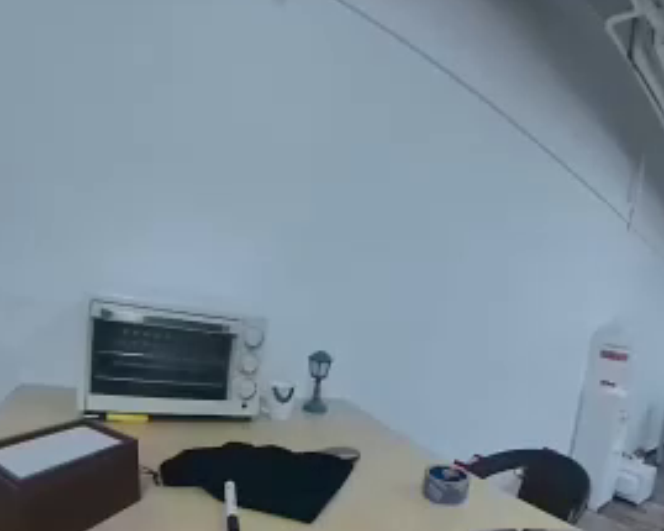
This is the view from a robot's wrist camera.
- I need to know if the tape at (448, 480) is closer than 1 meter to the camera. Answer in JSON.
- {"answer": true}
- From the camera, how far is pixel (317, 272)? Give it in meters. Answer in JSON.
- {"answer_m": 1.345}
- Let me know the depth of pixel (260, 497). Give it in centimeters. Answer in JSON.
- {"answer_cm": 57.1}
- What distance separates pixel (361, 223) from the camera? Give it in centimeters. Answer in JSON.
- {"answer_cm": 141.9}
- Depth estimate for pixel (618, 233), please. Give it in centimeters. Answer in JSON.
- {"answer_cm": 220.9}
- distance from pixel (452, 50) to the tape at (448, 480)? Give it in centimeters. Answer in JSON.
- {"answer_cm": 174.7}
